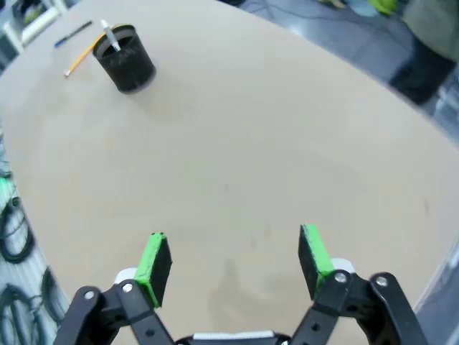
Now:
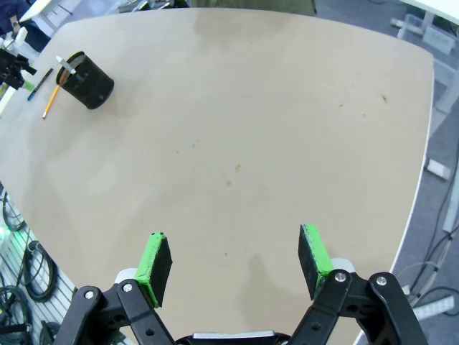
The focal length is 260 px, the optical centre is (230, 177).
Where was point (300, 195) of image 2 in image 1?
hidden
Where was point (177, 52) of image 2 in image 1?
[236, 65]
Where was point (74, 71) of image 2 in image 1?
[116, 45]
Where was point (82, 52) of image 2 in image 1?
[132, 27]
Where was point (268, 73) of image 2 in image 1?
[329, 135]
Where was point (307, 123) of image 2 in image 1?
[351, 207]
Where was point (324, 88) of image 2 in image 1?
[378, 174]
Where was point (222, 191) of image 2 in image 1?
[245, 249]
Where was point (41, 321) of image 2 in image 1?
[7, 282]
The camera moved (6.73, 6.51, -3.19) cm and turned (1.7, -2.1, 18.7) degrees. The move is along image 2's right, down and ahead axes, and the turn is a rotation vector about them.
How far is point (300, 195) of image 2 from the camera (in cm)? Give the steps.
Same point in image 1: hidden, so can't triangulate
Depth ≈ 30.2 cm
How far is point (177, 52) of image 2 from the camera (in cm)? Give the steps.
Same point in image 1: (236, 65)
Lens distortion: too large to triangulate
Depth ≈ 45.1 cm
